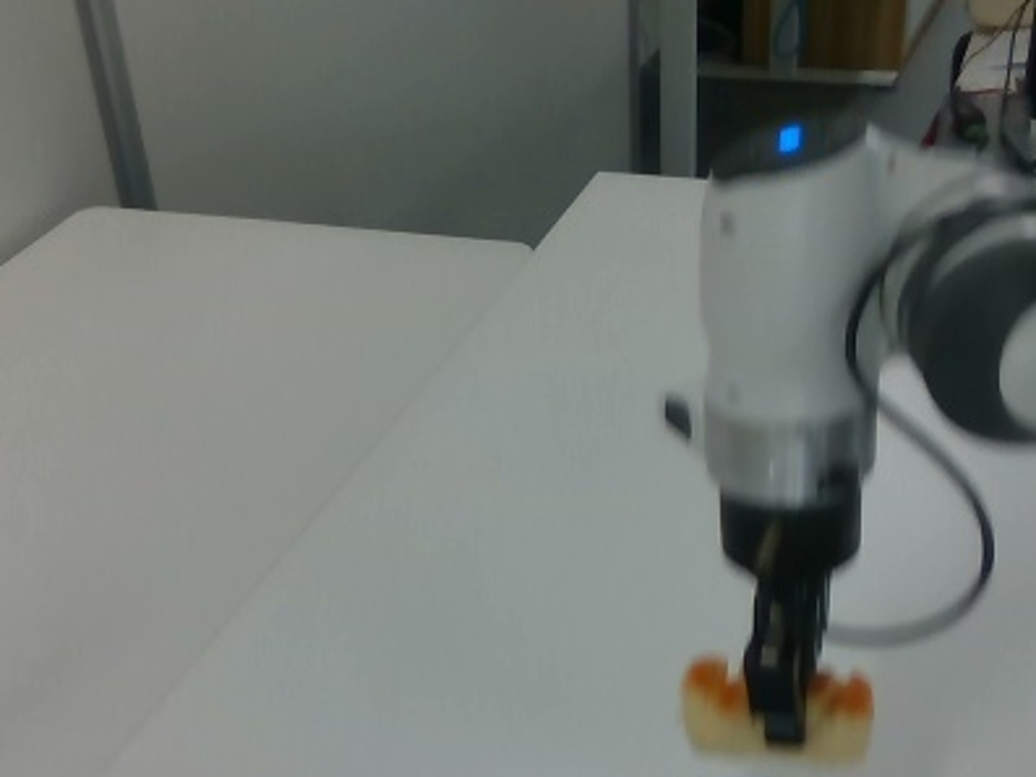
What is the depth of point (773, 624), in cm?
84.7
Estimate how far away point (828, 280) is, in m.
0.733
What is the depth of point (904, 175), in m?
0.737
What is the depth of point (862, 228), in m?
0.729
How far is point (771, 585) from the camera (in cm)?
83.8
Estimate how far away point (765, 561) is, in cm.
83.1
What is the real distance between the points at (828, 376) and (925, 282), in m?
0.069
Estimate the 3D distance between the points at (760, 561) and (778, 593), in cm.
2.0
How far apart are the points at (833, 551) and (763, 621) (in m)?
0.053
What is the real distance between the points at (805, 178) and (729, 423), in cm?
13.0
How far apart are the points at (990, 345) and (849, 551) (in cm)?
18.3
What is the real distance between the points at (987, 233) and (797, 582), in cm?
21.2
